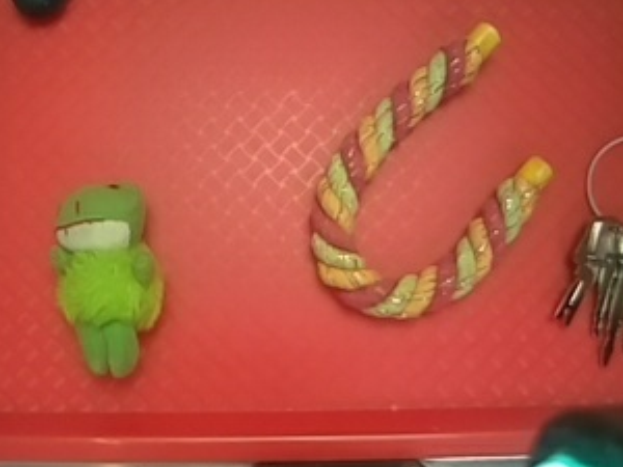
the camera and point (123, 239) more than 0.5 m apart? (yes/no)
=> no
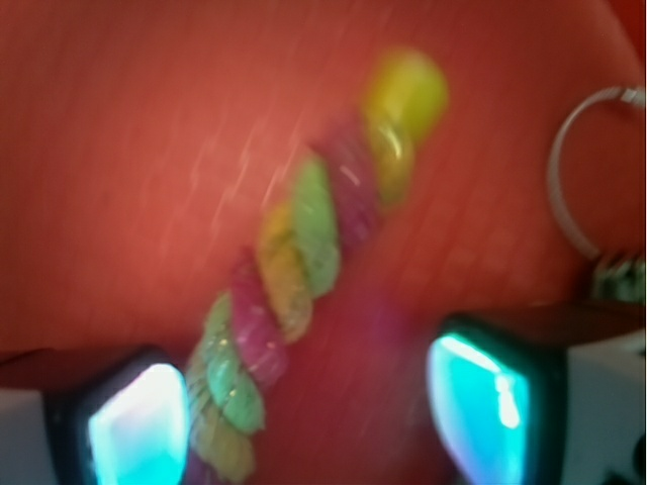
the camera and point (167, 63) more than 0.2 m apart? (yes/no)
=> no
